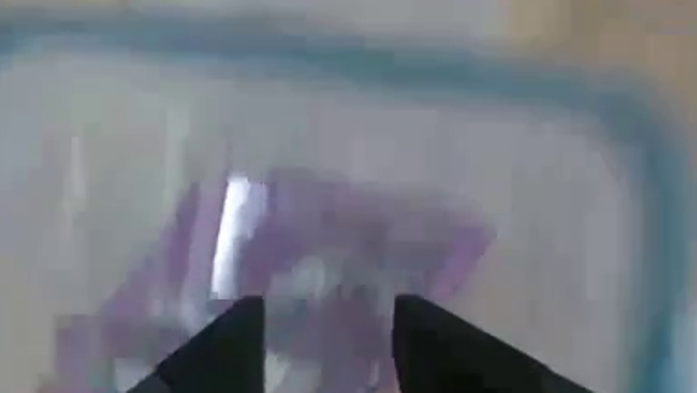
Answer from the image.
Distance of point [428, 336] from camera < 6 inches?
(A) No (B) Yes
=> (B) Yes
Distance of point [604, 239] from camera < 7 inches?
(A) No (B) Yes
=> (A) No
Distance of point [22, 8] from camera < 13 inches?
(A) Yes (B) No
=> (A) Yes
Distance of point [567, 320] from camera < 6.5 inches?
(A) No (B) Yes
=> (A) No
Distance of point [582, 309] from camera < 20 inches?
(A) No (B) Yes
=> (B) Yes
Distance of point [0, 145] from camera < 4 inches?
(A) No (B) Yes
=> (A) No
